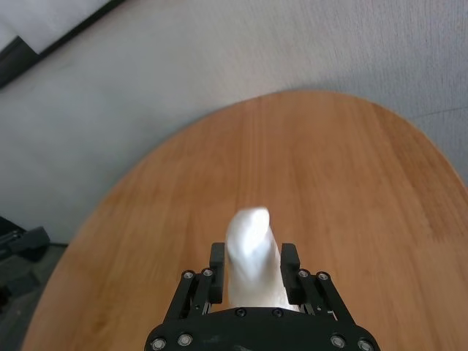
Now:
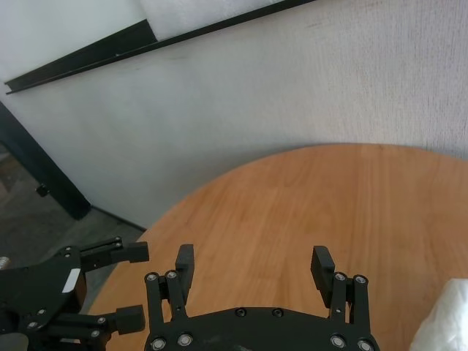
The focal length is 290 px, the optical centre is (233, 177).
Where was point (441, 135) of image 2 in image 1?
[298, 75]
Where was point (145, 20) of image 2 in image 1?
[18, 37]
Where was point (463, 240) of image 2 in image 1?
[314, 151]
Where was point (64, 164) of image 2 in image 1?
[3, 208]
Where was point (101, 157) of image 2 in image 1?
[36, 188]
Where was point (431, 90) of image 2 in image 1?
[274, 38]
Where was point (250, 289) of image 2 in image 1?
[164, 247]
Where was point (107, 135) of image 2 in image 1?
[32, 163]
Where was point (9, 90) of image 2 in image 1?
out of view
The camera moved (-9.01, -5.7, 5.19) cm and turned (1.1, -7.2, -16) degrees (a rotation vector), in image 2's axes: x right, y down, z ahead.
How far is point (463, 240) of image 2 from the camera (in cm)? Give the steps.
In image 1: (314, 151)
Lens distortion: small
Corrected for the turn = (314, 151) rotated by (-1.1, 7.2, 16) degrees = (358, 185)
Shift in x = 358 - 463 = -105 px
Pixels from centre = 358 - 233 = 125 px
Depth = (focal length * move right - pixels from centre * move ahead) / shift = (290 * (-9.01) - 125 * 5.19) / (-105) = (-2612.9 - 648.75) / (-105) = -3261.65 / (-105) = 31.1 cm
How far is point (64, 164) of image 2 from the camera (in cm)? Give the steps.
In image 1: (3, 208)
Lens distortion: small
Corrected for the turn = (3, 208) rotated by (-1.1, 7.2, 16) degrees = (56, 156)
Shift in x = 56 - 64 = -8 px, too small to triangulate
Depth ≈ 192.9 cm
